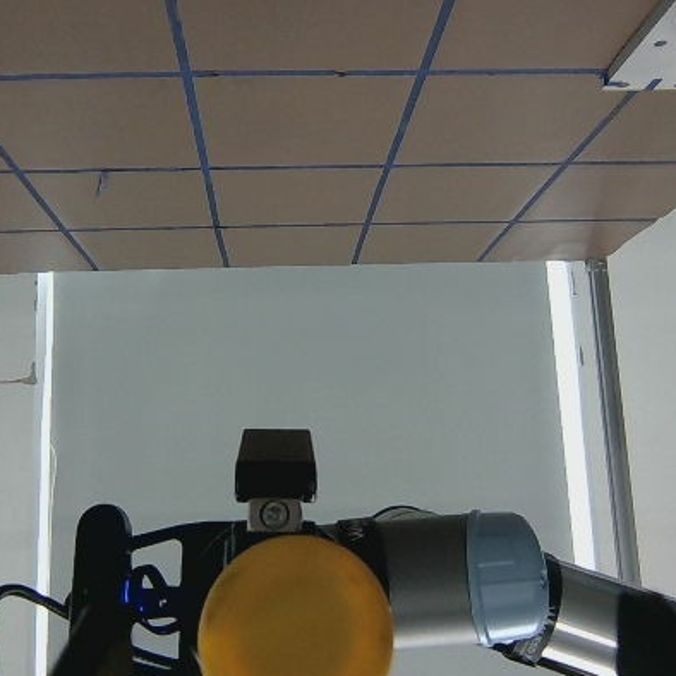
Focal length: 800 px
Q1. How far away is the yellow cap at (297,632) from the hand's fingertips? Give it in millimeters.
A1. 20 mm

